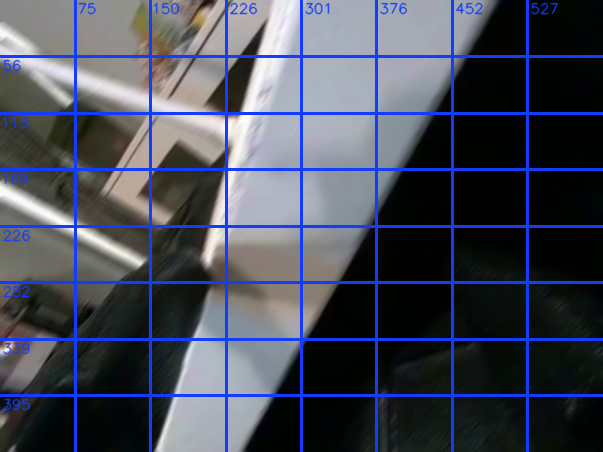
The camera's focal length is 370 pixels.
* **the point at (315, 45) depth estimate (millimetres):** 79
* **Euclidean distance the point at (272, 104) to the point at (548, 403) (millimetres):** 80
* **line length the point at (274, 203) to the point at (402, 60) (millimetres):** 45
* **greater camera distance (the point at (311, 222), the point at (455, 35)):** point at (311, 222)
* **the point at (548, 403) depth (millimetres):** 61
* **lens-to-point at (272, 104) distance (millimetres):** 87
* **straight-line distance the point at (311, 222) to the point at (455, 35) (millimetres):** 53
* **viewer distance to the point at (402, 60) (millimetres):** 78
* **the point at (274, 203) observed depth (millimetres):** 96
